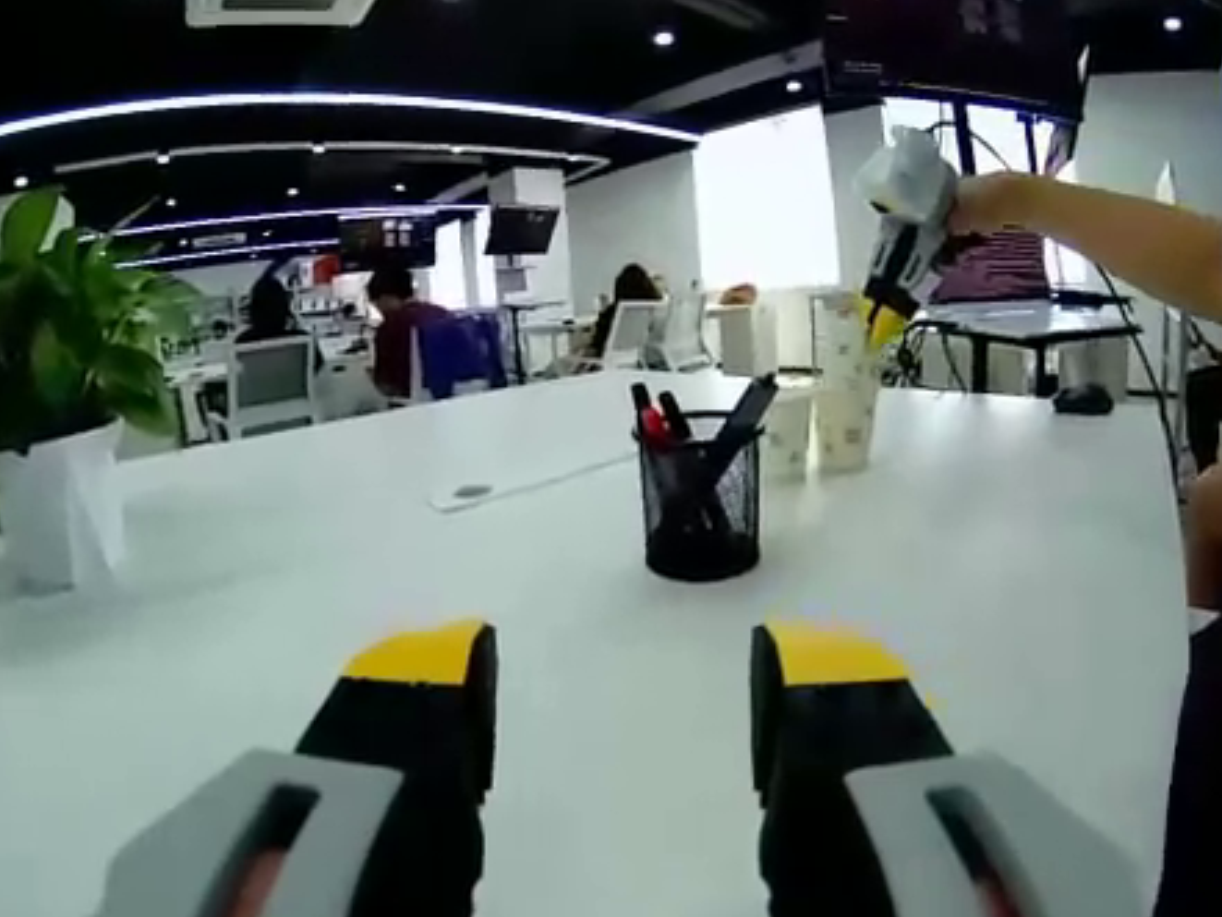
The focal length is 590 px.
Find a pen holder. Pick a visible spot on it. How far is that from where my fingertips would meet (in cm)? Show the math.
Where the fingertips would meet: pixel (598, 599), depth ≈ 12.4 cm
Pen holder: pixel (702, 524), depth ≈ 35.9 cm
Forward = object depth - fingertip depth = 35.9 - 12.4 = 23.5 cm
Right of the fingertips ≈ 6.1 cm
Down from the fingertips ≈ 4.5 cm
Total distance = √(forward² + right² + down²) = √(23.5² + 6.1² + 4.5²) = 24.7 cm
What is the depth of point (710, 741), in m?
0.217
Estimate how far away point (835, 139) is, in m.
4.546
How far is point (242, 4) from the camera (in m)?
1.889
